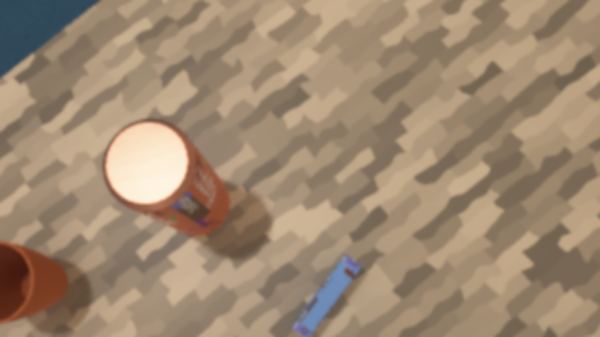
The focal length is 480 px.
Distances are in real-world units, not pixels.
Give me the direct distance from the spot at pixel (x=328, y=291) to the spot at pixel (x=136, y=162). 0.17 m
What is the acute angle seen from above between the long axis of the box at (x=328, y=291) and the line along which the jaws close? 54°
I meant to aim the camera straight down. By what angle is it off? 14°
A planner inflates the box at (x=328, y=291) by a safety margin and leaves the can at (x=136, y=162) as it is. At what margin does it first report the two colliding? 0.09 m
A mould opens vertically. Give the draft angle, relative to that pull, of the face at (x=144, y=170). 90°
